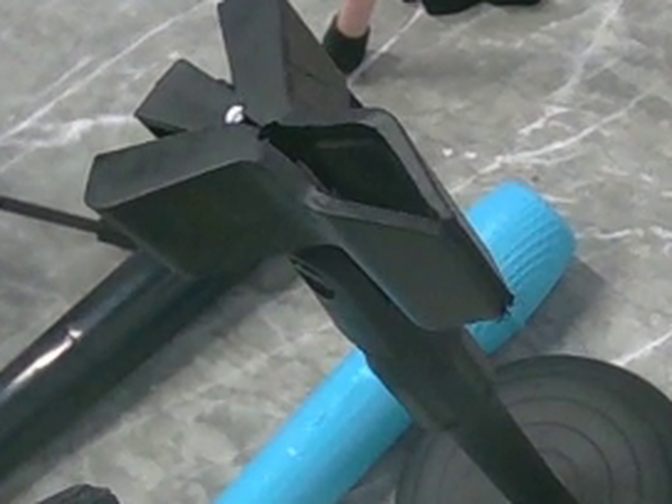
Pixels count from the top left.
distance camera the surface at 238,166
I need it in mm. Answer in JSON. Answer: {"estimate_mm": 178}
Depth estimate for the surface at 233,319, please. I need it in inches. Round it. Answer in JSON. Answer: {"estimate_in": 18}
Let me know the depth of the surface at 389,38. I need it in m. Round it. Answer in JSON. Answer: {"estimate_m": 0.50}
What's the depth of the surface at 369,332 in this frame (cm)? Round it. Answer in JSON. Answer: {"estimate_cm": 23}
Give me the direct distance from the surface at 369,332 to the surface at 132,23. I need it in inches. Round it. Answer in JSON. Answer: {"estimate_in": 16}
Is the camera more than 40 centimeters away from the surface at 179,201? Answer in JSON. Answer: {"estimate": false}
